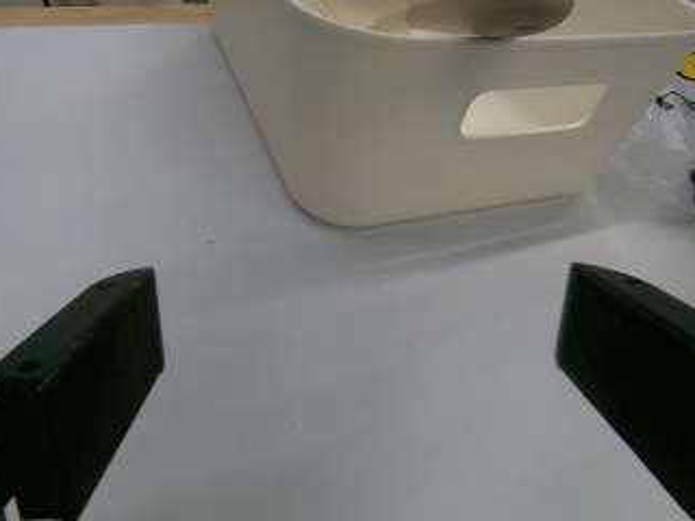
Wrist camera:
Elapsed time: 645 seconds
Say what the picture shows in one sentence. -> A cream-coloured plastic bin with a handle slot sits on a pale surface, with two dark gripper fingers reaching in from the sides.
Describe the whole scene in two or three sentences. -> Two dark gripper fingers, one at each side, frame an empty stretch of pale surface. Beyond them is an off-white plastic bin with rounded corners and a cut-out handle, with a smooth beige or grey object at its top. Some clear, crinkled plastic is partly visible at the right edge.
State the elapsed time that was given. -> 645 seconds
Work out whether the surface at x=211, y=281 or the surface at x=691, y=339 is the more distant one. -> The surface at x=211, y=281
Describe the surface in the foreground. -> It is a smooth, plain white or light grey surface, like a tabletop.
